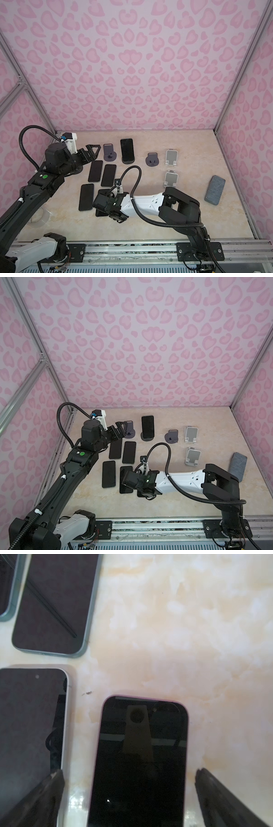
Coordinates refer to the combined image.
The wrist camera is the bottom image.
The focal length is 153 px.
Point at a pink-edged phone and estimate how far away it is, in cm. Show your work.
Position in the image: (140, 755)
Edge pixels: (95, 760), (185, 765)
Apparent size = √((185 - 95)² + (765 - 760)²) = 90 px
Actual size ≈ 7.0 cm
Distance from the camera = focal length · actual size / apparent size = 153 · 7.0 / 90 = 11.9 cm
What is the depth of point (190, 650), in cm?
14.1
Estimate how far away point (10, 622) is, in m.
0.15
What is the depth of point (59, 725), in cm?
12.7
